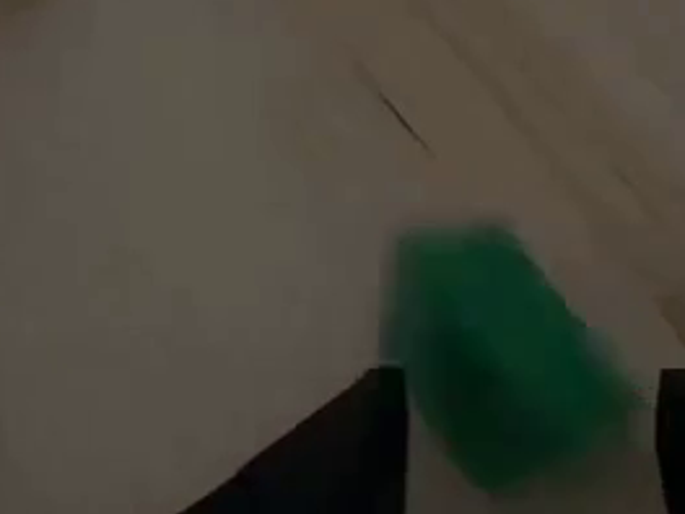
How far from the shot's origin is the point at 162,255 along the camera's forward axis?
0.140 m

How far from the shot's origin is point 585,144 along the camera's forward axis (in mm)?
132

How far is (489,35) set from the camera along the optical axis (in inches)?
5.46

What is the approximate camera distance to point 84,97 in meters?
0.149

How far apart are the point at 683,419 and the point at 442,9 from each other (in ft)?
0.266

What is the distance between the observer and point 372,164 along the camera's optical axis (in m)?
0.137

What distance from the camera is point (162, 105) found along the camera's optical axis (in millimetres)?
146

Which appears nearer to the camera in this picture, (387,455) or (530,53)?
(387,455)

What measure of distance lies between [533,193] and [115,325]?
6.9 centimetres

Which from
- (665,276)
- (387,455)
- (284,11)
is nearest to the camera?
(387,455)

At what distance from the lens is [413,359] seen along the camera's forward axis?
127mm

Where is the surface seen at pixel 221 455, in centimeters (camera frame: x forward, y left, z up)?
(13.1, 1.8, -3.0)

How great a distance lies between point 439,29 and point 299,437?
82 millimetres

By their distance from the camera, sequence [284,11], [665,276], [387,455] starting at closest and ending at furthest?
1. [387,455]
2. [665,276]
3. [284,11]

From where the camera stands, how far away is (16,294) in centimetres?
14.3

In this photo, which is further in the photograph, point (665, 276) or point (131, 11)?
point (131, 11)

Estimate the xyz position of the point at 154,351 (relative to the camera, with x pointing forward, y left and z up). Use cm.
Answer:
(13.7, 2.9, -1.5)

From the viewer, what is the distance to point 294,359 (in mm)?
132

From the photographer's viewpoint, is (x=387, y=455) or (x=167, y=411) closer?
(x=387, y=455)

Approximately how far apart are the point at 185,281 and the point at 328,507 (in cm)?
7.6

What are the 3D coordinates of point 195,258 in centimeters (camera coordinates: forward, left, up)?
(13.9, 2.3, 0.0)

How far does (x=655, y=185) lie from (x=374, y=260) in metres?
0.046
